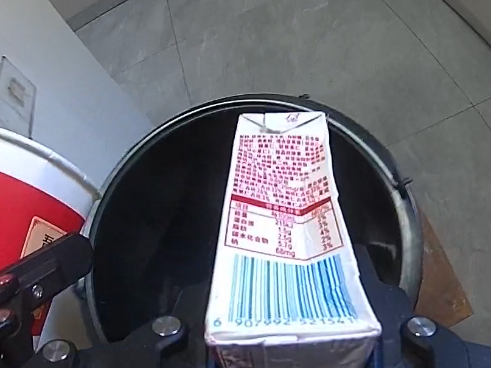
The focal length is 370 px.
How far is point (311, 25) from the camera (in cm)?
127.3
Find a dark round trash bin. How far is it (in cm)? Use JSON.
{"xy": [152, 229], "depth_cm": 30.9}
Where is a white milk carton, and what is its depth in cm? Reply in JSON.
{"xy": [291, 323], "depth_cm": 7.5}
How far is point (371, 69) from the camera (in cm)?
112.4
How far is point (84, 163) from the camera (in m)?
0.501
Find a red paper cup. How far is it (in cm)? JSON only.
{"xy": [0, 224], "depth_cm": 12.5}
